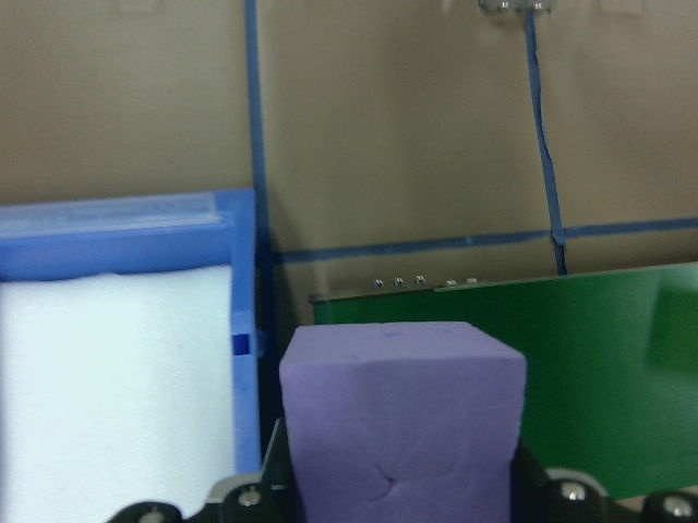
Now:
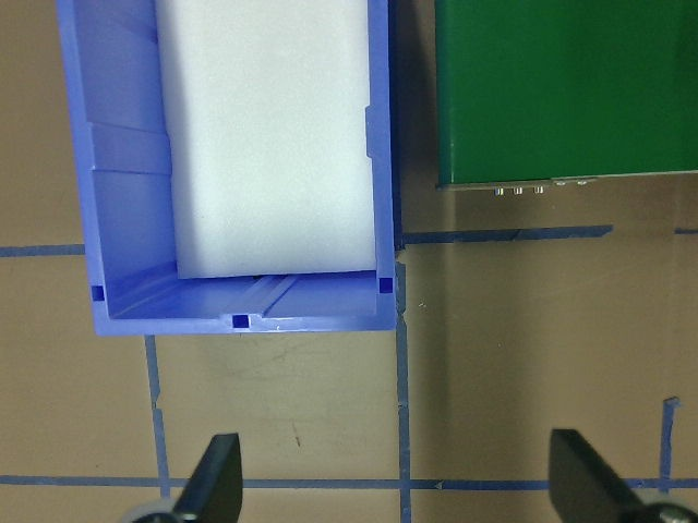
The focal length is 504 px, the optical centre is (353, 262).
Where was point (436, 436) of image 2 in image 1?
out of view
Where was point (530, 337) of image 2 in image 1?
out of view
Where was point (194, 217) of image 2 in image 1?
out of view
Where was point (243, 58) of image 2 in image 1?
[93, 393]
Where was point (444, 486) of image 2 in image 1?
out of view
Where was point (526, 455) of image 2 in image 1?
out of view
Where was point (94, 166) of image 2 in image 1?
out of view
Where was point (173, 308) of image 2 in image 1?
out of view
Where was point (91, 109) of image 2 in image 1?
out of view
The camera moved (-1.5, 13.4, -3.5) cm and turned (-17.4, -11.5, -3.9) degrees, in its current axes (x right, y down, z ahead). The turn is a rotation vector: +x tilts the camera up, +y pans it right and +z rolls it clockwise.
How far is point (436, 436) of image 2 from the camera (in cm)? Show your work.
Match in image 1: out of view, so can't triangulate
Estimated depth: about 47.8 cm
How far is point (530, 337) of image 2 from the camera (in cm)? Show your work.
Match in image 1: out of view, so can't triangulate
Estimated depth: about 45.5 cm
